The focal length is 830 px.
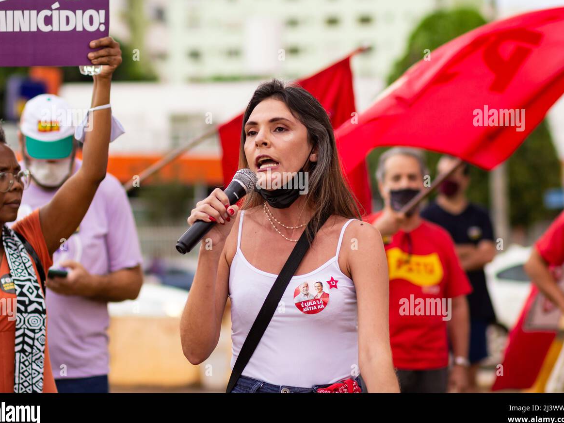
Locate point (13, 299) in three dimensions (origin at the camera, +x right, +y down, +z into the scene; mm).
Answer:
(-963, 314, 2999)

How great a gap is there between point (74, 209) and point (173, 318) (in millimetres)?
7049

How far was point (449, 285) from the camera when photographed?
513 cm

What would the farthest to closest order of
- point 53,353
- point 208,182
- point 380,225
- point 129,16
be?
point 129,16, point 208,182, point 380,225, point 53,353

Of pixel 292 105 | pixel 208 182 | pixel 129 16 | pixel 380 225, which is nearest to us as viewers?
pixel 292 105

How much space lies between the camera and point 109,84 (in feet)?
10.1

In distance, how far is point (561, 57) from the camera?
4.36 m

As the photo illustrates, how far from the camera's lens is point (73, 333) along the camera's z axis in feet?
13.0

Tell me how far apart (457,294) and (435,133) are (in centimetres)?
114

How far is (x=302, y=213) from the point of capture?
2.80 metres

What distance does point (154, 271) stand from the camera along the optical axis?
2158 centimetres

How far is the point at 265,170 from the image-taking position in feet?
8.75

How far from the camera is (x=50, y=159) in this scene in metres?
4.01

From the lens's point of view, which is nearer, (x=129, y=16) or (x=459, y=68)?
(x=459, y=68)

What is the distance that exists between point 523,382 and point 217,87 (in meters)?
33.9

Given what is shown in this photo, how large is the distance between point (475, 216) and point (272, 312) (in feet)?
13.8

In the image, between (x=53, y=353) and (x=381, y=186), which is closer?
(x=53, y=353)

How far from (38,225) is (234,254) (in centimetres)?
94

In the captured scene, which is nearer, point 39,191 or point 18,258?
point 18,258

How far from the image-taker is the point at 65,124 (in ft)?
13.1

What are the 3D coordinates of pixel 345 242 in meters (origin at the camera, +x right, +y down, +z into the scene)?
(0.20, 0.10, 2.63)

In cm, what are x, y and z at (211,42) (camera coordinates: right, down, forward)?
(-568, -1356, 6682)
